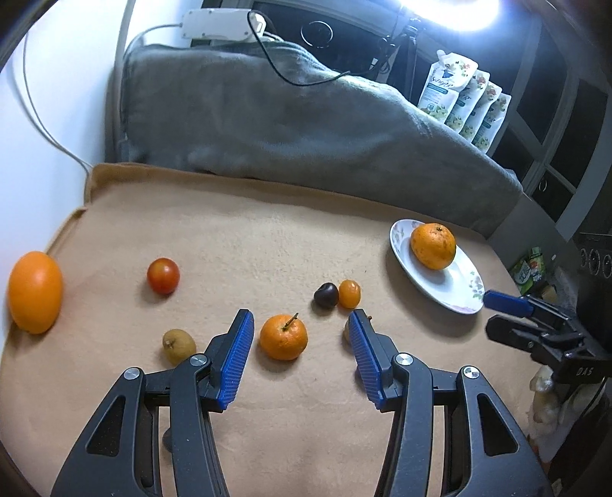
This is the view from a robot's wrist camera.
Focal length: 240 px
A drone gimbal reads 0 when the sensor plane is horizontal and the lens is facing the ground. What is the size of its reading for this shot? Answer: 49 deg
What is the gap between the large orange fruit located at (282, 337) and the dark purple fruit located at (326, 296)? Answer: 4 cm
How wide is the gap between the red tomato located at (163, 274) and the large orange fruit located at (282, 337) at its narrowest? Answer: 8 cm
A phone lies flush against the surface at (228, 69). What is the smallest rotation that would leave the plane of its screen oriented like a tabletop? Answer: 78 deg
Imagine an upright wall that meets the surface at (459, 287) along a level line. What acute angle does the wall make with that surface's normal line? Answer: 27 deg
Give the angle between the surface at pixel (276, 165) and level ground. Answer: 82 deg
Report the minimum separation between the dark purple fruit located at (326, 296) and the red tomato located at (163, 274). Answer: 12 cm
